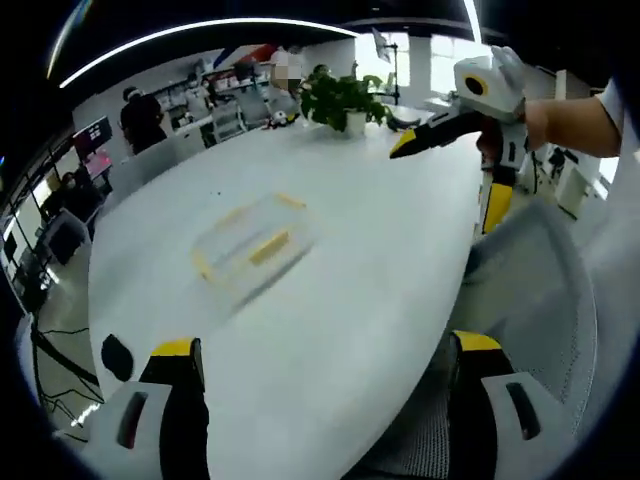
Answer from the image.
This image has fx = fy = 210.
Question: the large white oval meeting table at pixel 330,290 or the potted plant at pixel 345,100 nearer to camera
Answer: The large white oval meeting table

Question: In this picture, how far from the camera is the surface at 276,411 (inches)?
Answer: 6.9 inches

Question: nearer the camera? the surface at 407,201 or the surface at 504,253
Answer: The surface at 504,253

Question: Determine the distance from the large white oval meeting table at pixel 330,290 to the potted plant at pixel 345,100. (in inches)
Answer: 27.7 inches

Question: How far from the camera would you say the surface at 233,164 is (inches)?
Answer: 26.8 inches

